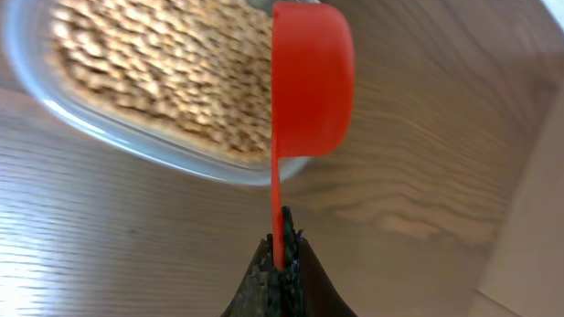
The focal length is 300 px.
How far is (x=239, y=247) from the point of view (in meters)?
0.27

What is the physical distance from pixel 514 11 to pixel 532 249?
371 millimetres

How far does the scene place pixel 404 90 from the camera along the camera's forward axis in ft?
1.07

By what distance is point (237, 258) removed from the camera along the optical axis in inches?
10.54

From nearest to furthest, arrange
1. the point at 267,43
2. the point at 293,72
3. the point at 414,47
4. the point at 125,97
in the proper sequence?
1. the point at 293,72
2. the point at 125,97
3. the point at 267,43
4. the point at 414,47

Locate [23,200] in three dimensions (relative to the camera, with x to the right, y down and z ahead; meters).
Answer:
(-0.165, 0.027, 0.184)

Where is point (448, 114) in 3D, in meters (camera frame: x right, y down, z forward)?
(0.207, -0.055, 0.372)

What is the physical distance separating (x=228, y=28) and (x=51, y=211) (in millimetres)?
166

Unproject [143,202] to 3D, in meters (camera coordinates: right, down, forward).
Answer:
(-0.103, 0.033, 0.219)

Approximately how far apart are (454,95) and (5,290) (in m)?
0.47

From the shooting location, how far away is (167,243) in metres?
0.23

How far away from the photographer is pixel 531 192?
49.5 cm

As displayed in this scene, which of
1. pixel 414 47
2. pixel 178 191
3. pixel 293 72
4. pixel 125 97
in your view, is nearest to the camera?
pixel 293 72

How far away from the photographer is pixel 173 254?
0.24 meters

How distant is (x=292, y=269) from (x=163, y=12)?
5.68 inches

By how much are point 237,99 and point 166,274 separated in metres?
0.16

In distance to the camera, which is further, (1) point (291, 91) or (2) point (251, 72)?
(2) point (251, 72)

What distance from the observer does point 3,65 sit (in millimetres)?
165

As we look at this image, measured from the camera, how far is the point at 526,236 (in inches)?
19.47

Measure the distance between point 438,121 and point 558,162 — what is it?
0.29m

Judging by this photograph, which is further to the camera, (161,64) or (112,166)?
(112,166)

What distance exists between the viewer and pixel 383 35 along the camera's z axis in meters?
0.29

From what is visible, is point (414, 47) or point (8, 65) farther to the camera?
point (414, 47)
